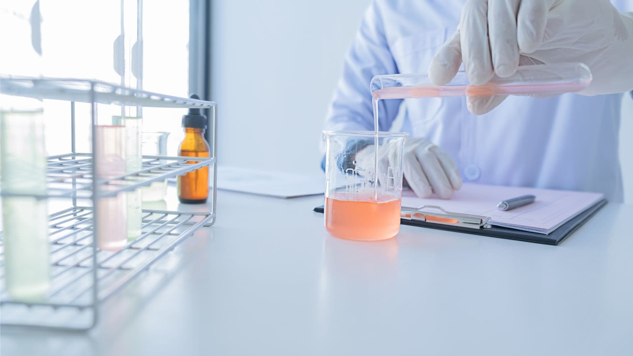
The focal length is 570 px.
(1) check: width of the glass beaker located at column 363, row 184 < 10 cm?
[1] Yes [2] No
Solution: [1] Yes
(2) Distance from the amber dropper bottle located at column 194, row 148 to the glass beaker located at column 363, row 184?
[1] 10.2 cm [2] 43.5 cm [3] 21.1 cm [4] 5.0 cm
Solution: [3] 21.1 cm
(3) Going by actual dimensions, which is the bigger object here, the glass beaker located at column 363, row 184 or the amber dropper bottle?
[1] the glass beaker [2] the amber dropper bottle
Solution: [2] the amber dropper bottle
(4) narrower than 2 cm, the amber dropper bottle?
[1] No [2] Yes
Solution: [1] No
